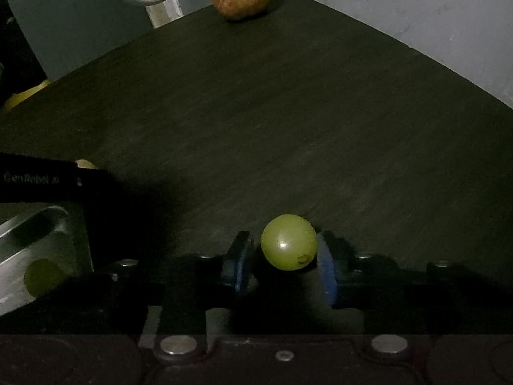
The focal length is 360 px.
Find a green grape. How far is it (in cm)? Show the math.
Pixel: (288, 242)
Endpoints: (286, 214), (291, 271)
Size in pixels = sqrt((291 - 286)^2 + (271 - 214)^2) = 57 px
Physical size ≈ 2.6 cm
Distance = focal length * physical size / size in pixels = 360 * 2.6 / 57 = 16.4 cm
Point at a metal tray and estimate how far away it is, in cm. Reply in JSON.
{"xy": [17, 256], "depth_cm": 20.0}
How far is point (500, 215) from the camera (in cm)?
16.6
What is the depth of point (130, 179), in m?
0.236
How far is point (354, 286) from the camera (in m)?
0.096
